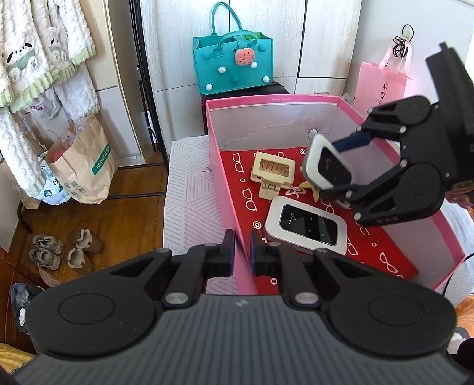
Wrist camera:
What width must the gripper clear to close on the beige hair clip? about 53 millimeters
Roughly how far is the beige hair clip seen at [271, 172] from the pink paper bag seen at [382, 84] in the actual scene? about 903 millimeters
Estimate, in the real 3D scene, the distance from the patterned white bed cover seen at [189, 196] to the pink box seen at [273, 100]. about 175 millimeters
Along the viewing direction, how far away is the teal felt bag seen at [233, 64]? about 717 millimeters
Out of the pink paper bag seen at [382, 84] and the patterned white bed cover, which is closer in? the patterned white bed cover
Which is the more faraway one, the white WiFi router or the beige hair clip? the beige hair clip
